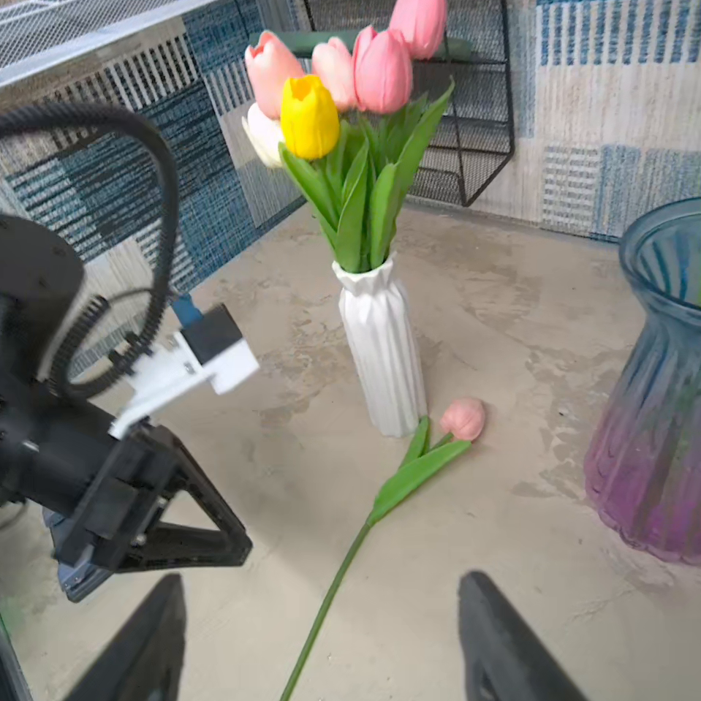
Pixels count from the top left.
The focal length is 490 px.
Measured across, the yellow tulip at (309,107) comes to 33 millimetres.
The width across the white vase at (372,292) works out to 55 millimetres.
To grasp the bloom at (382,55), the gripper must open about 34 millimetres.
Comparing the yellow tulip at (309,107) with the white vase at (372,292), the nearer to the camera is the yellow tulip.
